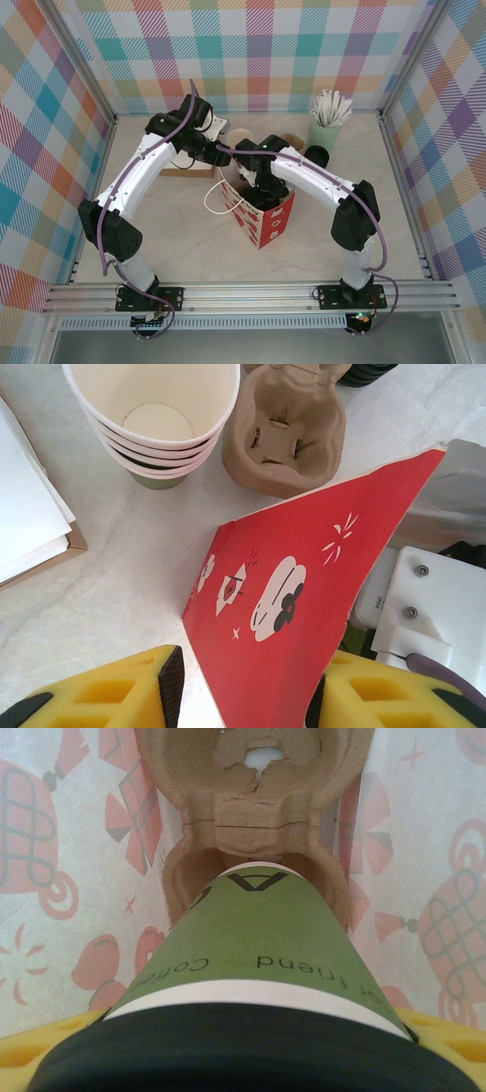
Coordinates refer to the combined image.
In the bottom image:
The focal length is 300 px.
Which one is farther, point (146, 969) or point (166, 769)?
point (166, 769)

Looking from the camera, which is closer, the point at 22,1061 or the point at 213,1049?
the point at 213,1049

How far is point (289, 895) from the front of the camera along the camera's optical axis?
10.3cm

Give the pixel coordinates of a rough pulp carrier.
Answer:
[258, 796]

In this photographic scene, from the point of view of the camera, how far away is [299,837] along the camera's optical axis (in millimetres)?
152

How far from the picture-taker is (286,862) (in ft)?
0.55

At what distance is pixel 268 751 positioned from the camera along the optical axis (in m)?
0.17

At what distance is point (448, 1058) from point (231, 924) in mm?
56

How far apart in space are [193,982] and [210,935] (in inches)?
0.74

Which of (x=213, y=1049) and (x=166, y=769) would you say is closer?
(x=213, y=1049)

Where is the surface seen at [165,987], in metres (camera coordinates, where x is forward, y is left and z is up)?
(0.061, 0.015, -0.016)

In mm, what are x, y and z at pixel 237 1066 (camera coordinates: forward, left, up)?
(46, 0, -24)

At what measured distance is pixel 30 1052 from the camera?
0.07m

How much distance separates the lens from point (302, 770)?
0.16m

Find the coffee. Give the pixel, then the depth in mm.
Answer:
[258,948], 70 mm

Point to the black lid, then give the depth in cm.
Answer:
[228,1055], 4.6 cm

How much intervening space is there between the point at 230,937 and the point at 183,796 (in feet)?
0.34

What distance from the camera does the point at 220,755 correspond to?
164mm

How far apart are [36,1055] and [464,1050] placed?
3.87 inches

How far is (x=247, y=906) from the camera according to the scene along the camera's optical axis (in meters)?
0.09
